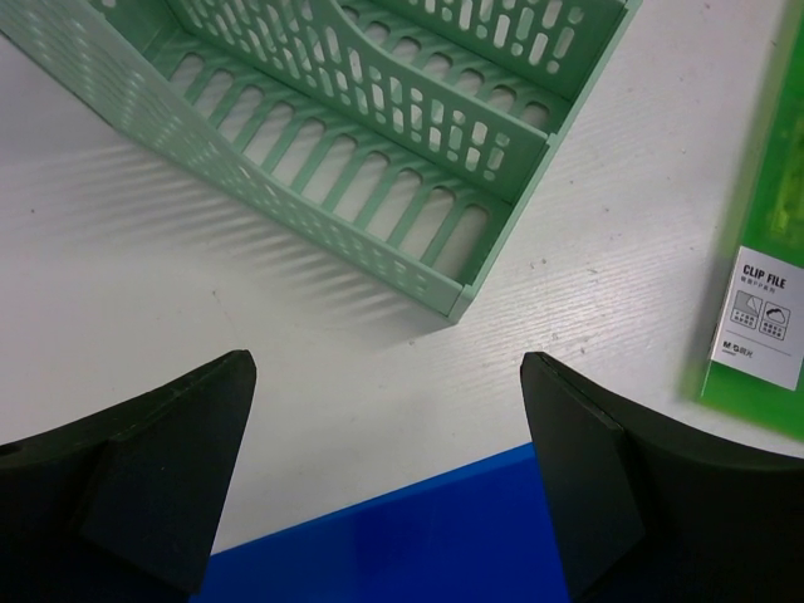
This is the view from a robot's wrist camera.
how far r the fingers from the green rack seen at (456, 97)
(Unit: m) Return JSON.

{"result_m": 0.141}

